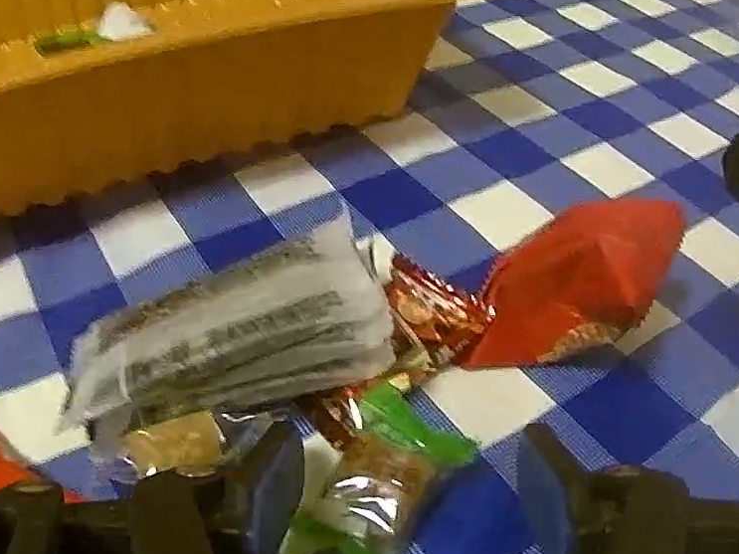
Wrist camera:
[request] What's the depth of the red packet at 562,294 in this frame?
[reply] about 18.8 centimetres
[request] Figure out the length of the red packet at 562,294.
[reply] about 7.3 centimetres
[request] With the gripper opened to 1.9 centimetres, will the red packet at 562,294 fit between the fingers?
[reply] nope
